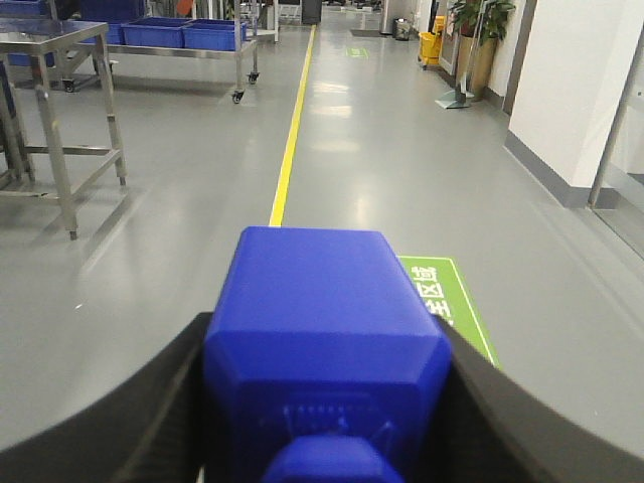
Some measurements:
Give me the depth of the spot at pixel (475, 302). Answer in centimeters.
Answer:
It's roughly 180.6 cm from the lens.
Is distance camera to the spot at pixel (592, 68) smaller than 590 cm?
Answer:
Yes.
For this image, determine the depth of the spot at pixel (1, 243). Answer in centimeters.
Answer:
Looks like 202.3 cm.
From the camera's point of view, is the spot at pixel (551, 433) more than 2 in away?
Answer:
Yes.
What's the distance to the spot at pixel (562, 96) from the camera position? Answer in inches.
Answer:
I'd estimate 103.8 in.
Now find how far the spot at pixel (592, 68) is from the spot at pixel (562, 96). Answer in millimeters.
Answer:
Best guess: 270 mm.
